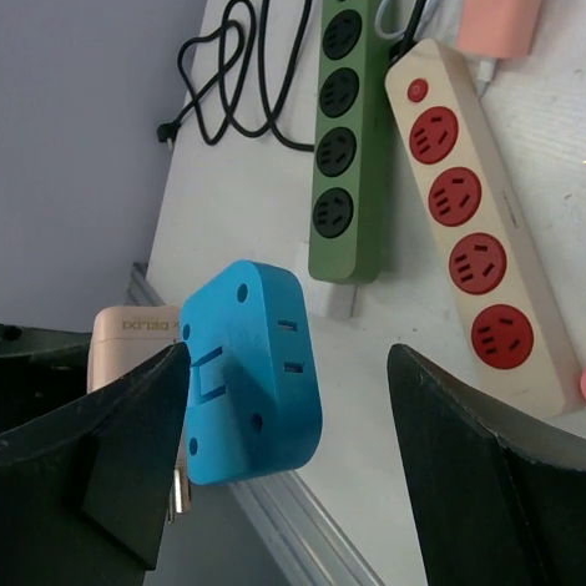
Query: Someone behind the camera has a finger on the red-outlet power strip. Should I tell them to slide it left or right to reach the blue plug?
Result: left
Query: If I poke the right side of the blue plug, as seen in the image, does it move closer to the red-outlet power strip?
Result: no
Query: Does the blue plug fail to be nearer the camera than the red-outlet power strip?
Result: no
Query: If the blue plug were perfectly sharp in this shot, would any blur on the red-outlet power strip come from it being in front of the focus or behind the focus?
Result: behind the focus
